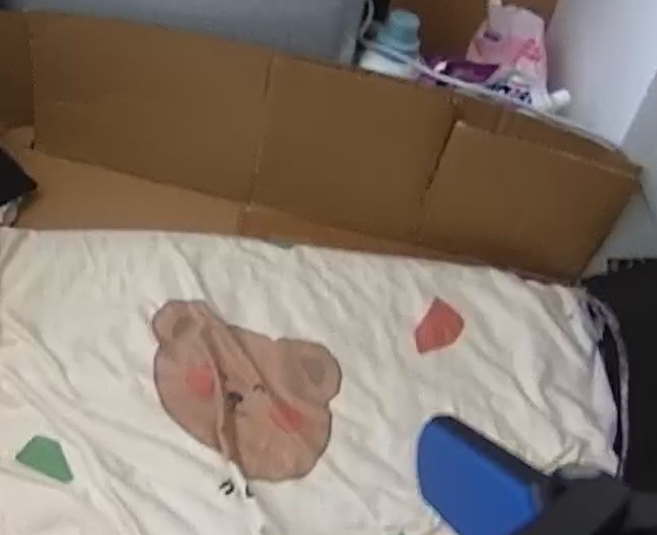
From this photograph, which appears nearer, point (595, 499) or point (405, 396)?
point (595, 499)

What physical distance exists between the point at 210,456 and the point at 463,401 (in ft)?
0.947

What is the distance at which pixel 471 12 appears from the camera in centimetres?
107.6

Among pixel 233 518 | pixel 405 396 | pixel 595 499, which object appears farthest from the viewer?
pixel 405 396

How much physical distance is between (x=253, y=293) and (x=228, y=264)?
49 millimetres

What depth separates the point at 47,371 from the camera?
27.65 inches

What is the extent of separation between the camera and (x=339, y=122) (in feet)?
2.786

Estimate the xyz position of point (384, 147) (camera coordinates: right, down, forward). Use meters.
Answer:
(0.068, -0.138, 0.862)

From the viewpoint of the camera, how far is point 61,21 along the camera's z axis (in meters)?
0.796

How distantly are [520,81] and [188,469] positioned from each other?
1.894 ft

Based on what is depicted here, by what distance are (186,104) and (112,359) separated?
1.065 feet

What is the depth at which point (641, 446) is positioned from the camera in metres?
0.732

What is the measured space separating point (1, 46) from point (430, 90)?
51.9cm

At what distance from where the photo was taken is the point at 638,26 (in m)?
0.801

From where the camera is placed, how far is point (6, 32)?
31.58 inches

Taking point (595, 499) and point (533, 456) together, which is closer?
point (595, 499)

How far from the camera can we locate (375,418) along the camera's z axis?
770 mm

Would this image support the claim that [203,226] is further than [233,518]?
Yes

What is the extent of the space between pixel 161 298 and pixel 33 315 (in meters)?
0.143

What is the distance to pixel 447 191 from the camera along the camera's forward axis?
877mm

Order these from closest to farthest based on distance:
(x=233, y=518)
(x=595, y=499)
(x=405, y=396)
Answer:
(x=595, y=499) < (x=233, y=518) < (x=405, y=396)

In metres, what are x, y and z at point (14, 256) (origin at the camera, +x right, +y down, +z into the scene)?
(-0.352, -0.011, 0.784)

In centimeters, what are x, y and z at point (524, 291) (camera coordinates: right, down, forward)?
(24.7, 3.0, 90.9)
